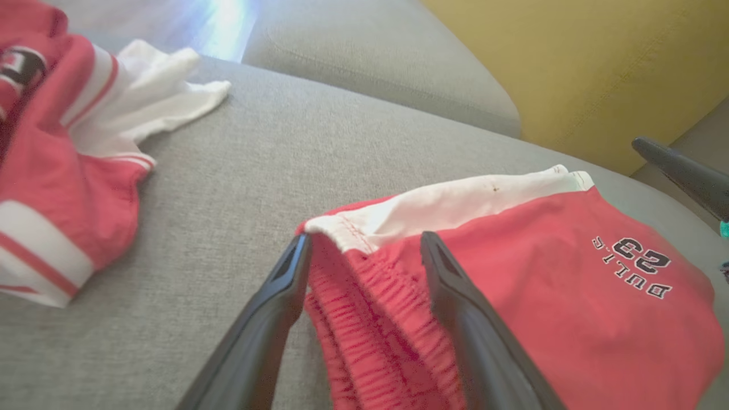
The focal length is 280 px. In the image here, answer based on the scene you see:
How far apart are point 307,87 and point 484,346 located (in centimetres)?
27.0

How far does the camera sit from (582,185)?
0.902ft

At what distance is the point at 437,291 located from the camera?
82mm

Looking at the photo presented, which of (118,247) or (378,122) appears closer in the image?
(118,247)

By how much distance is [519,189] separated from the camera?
0.674 feet

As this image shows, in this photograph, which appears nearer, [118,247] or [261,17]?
[118,247]

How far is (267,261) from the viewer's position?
5.24 inches

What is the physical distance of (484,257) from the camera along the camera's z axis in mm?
152

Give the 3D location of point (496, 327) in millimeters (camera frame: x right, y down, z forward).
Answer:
(32, 27, 67)

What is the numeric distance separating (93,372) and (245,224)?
3.11 inches

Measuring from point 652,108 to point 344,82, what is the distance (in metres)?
0.592

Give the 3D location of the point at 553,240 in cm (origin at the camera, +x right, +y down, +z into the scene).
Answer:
(12.3, 1.5, 17.9)

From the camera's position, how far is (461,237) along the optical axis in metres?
0.154

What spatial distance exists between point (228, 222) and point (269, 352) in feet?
0.299

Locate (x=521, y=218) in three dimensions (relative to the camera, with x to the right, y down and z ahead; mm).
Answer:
(106, 1, 186)

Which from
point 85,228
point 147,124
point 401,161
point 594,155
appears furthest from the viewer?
point 594,155

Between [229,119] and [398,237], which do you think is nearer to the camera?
[398,237]

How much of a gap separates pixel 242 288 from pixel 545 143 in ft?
2.233

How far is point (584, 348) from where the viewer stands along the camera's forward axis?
0.135m

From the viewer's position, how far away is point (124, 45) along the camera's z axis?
0.682 feet

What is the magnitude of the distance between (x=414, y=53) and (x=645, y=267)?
1.599ft

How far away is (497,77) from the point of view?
72.6 cm

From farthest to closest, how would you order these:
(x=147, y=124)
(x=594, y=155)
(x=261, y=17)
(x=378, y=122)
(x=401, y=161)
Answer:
(x=594, y=155) → (x=261, y=17) → (x=378, y=122) → (x=401, y=161) → (x=147, y=124)
